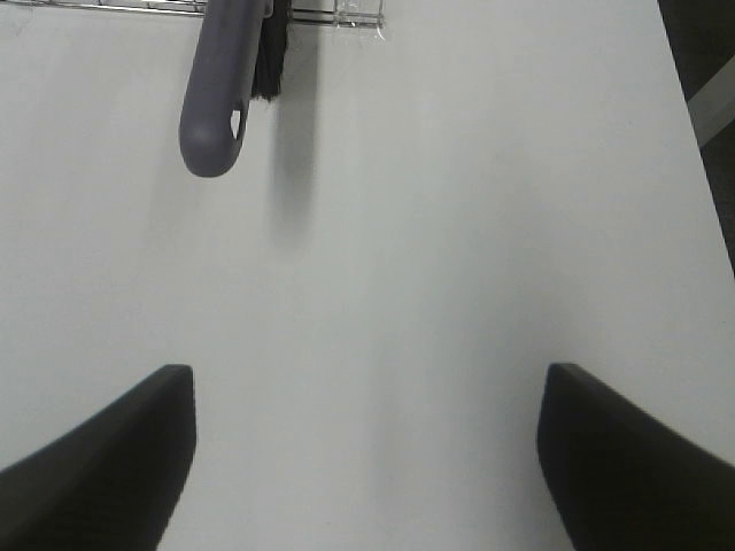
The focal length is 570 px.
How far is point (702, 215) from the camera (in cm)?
43.6
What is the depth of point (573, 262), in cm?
40.7
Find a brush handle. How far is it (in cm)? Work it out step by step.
Location: (223, 69)
Edge pixels: (190, 78), (251, 91)
Apparent span = sqrt((251 - 190)^2 + (91 - 78)^2) = 62 px
True span: about 3.0 cm
Distance = focal length * true span / apparent span = 570 * 3.0 / 62 = 27.6 cm
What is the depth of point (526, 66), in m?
0.476
